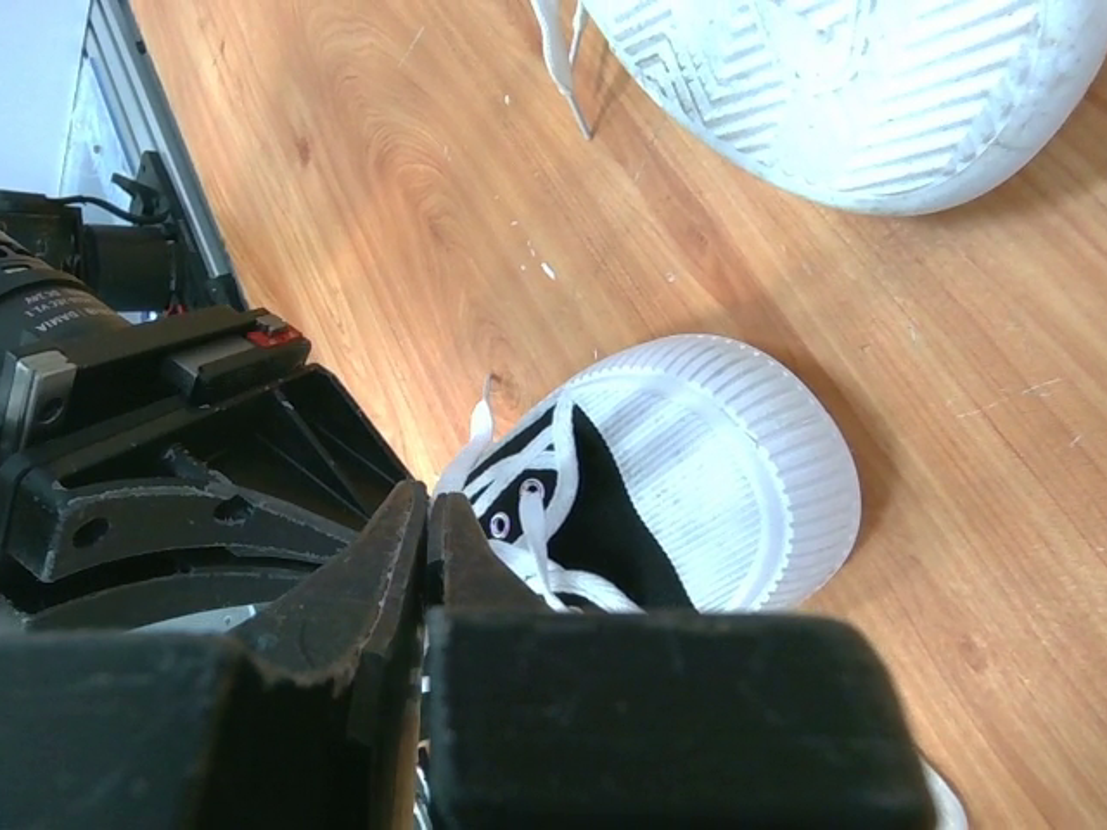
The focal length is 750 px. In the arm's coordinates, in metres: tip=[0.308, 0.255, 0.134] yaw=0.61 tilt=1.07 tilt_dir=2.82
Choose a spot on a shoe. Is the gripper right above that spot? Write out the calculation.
Shoe: pixel (665, 493)
Spot straight below the gripper: (657, 455)
Gap right in the picture: about 0.003 m
Gap up in the picture: about -0.010 m
Picture right, in the arm's axes = (cos(yaw), sin(yaw)) = (cos(0.61), sin(0.61)) = (0.820, 0.573)
Picture up, in the arm's axes = (-sin(yaw), cos(yaw)) = (-0.573, 0.820)
Move = gap right * picture right + gap up * picture up = 0.003 * (0.820, 0.573) + (-0.010) * (-0.573, 0.820) = (0.008, -0.006) m
Target = tip + move = (0.308, 0.255) + (0.008, -0.006) = (0.316, 0.249) m
Distance to move = sqrt(0.008^2 + (-0.006)^2) = 0.010 m
Lined up (within 0.02 m)? 0.010 < 0.02, so yes
